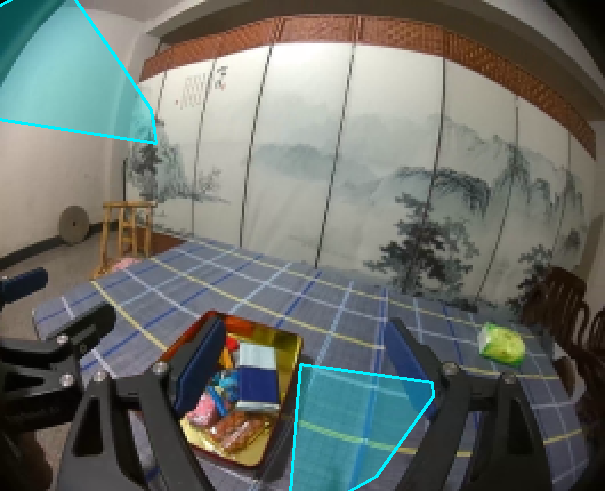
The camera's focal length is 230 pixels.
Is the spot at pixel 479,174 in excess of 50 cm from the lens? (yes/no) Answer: yes
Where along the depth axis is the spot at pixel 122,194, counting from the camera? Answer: roughly 230.6 cm
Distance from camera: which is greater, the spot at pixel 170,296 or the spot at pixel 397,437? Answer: the spot at pixel 170,296
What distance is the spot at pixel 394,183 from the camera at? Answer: roughly 102.8 cm
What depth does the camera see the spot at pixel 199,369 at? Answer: roughly 7.8 cm
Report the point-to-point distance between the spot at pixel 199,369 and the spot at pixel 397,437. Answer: roughly 31.6 cm
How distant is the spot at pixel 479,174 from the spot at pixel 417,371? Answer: roughly 124.9 cm
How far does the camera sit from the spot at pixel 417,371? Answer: roughly 7.5 cm
